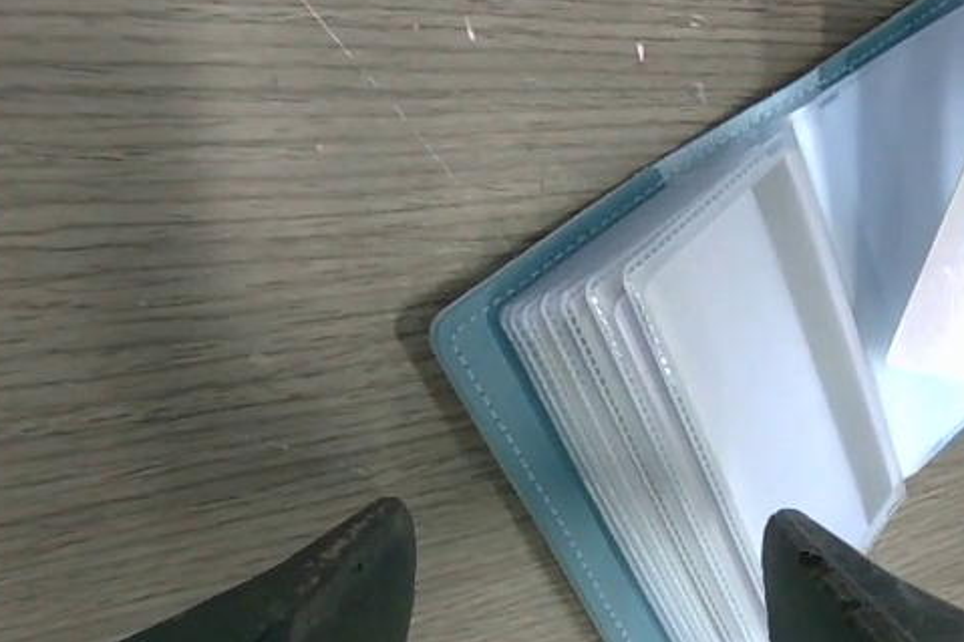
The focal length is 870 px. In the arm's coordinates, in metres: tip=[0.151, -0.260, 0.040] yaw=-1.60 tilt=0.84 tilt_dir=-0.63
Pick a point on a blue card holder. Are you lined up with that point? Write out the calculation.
Blue card holder: pixel (952, 71)
Going straight down, the gripper lands at: (535, 501)
Offset right in the picture ≈ 0.105 m
Offset up in the picture ≈ 0.086 m
Picture right, in the arm's axes = (cos(yaw), sin(yaw)) = (cos(-1.60), sin(-1.60)) = (-0.029, -1.000)
Picture up, in the arm's axes = (-sin(yaw), cos(yaw)) = (1.000, -0.029)
Move = offset right * picture right + offset up * picture up = 0.105 * (-0.029, -1.000) + 0.086 * (1.000, -0.029) = (0.083, -0.107) m
Target = tip + move = (0.151, -0.260) + (0.083, -0.107) = (0.234, -0.367) m
Length of the move = sqrt(0.083^2 + (-0.107)^2) = 0.135 m
Lined up (within 0.02 m)? 0.135 >= 0.02, so no
